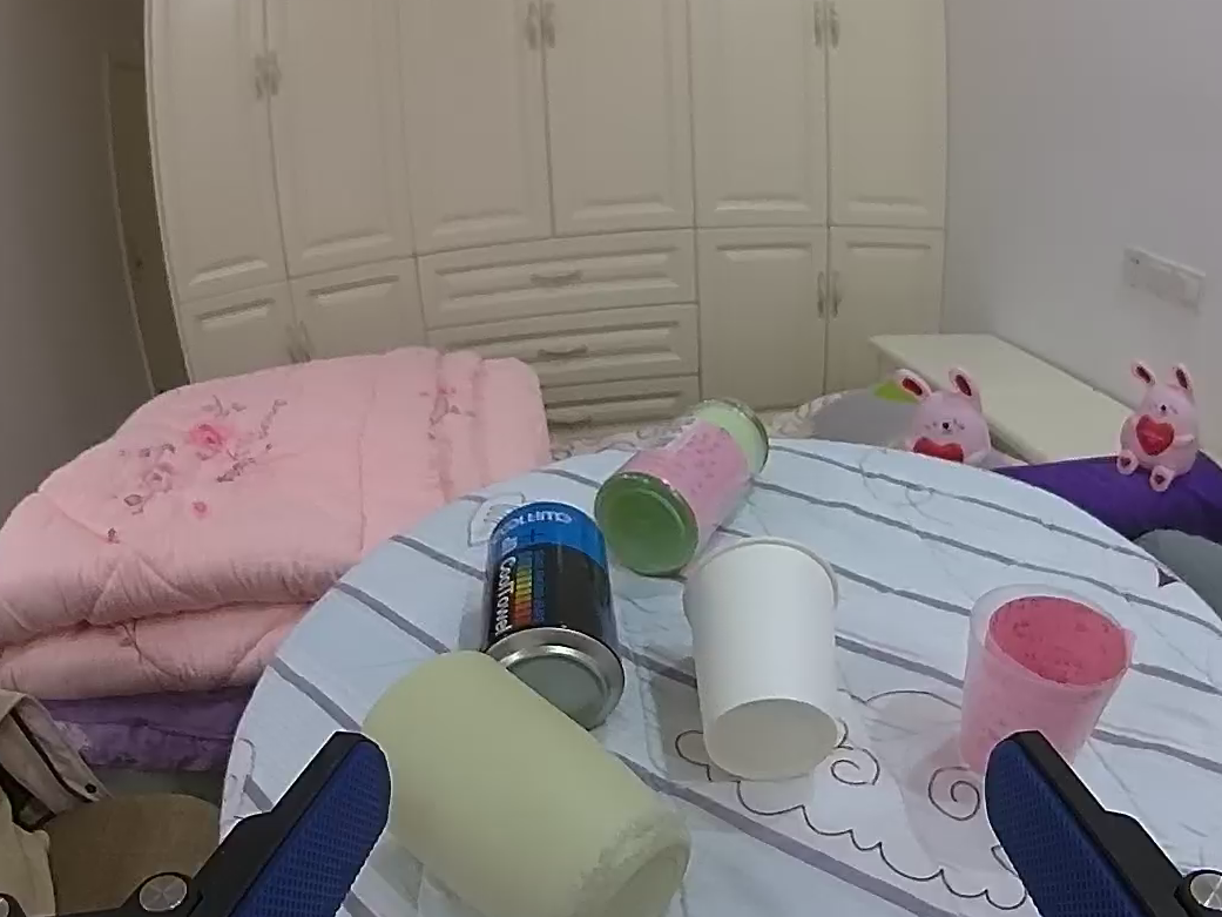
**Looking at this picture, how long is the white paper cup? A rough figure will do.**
Approximately 0.10 meters.

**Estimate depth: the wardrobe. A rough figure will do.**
Approximately 1.62 meters.

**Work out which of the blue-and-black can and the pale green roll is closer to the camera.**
The pale green roll.

